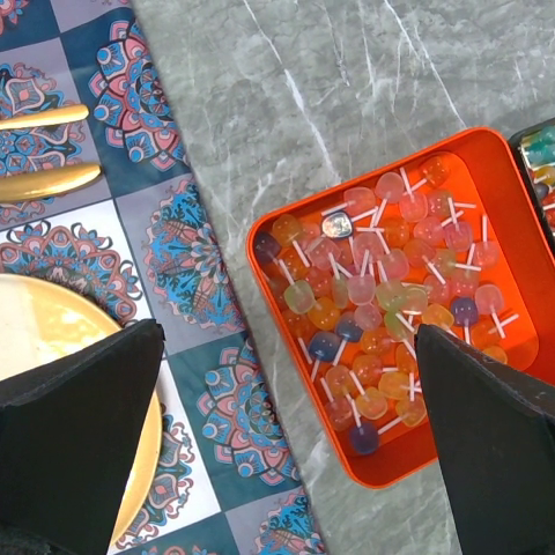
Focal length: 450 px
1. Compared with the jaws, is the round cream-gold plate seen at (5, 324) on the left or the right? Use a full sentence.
To reach the round cream-gold plate seen at (5, 324), the hand has to go left.
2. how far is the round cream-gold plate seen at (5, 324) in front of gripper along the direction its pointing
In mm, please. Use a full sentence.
For the fingertips to be even with the round cream-gold plate seen at (5, 324), the arm must advance 79 mm.
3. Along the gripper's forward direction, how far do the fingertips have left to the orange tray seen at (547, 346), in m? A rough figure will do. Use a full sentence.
Ignoring sideways offset, the orange tray seen at (547, 346) is ahead of the fingertips along the approach axis by 0.10 m.
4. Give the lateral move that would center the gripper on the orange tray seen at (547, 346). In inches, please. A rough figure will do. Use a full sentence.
For the fingers to line up with the orange tray seen at (547, 346), the hand should shift 7 in to the right.
